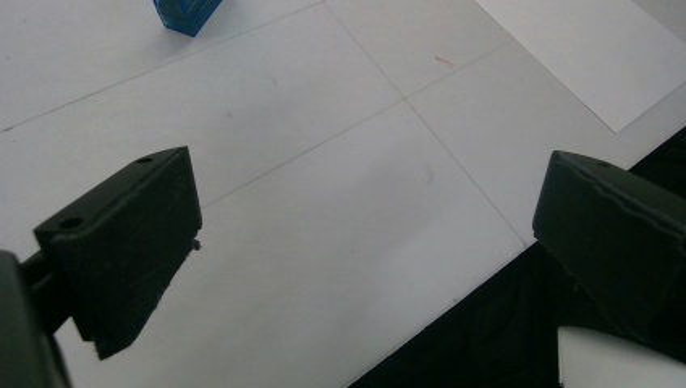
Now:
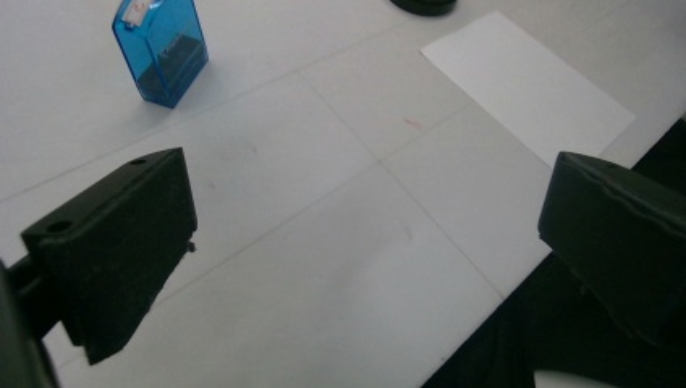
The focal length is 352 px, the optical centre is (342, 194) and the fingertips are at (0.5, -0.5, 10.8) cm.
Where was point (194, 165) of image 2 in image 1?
[213, 94]
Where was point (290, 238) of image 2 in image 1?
[306, 170]
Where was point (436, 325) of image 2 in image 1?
[451, 267]
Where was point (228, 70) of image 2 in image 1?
[252, 1]
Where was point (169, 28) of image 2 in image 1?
out of view
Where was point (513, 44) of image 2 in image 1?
out of view
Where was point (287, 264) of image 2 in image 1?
[301, 196]
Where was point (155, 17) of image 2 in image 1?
out of view
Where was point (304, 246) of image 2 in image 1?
[320, 179]
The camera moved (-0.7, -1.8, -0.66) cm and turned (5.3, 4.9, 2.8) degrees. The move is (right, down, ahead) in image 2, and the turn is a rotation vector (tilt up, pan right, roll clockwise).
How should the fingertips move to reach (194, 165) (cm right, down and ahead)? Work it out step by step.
Same point in image 1: (213, 94)
Lens distortion: small
Corrected for the turn = (213, 94) rotated by (-5.3, -4.9, -2.8) degrees = (177, 133)
Disparity in y = 133 - 165 = -32 px
Pixels from centre = 133 - 194 = -61 px
Depth = (focal length * move down - pixels from centre * move ahead) / disparity = (352 * (-1.8) - (-61) * (-0.66)) / (-32) = (-633.6 - 40.26) / (-32) = -673.86 / (-32) = 21.1 cm
Right of the camera = (x - centre x) * depth / focal length = (194 - 342) * 21.1 / 352 = -8.9 cm
Down from the camera = (y - centre y) * depth / focal length = (165 - 194) * 21.1 / 352 = -1.7 cm
From the fingertips = (right, down, depth) - fingertips = (-8.9, -1.7, 21.1) - (0.5, -0.5, 10.8) = (-9.4, -1.2, 10.3) cm
Between the fingers? no
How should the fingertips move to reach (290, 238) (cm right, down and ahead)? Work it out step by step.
Same point in image 1: (306, 170)
Lens distortion: small
Corrected for the turn = (306, 170) rotated by (-5.3, -4.9, -2.8) degrees = (275, 205)
Disparity in y = 205 - 238 = -33 px
Pixels from centre = 205 - 194 = 11 px
Depth = (focal length * move down - pixels from centre * move ahead) / disparity = (352 * (-1.8) - 11 * (-0.66)) / (-33) = (-633.6 - (-7.26)) / (-33) = -626.34 / (-33) = 19.0 cm
Right of the camera = (x - centre x) * depth / focal length = (290 - 342) * 19.0 / 352 = -2.8 cm
Down from the camera = (y - centre y) * depth / focal length = (238 - 194) * 19.0 / 352 = 2.4 cm
From the fingertips = (right, down, depth) - fingertips = (-2.8, 2.4, 19.0) - (0.5, -0.5, 10.8) = (-3.3, 2.9, 8.2) cm
Between the fingers? no
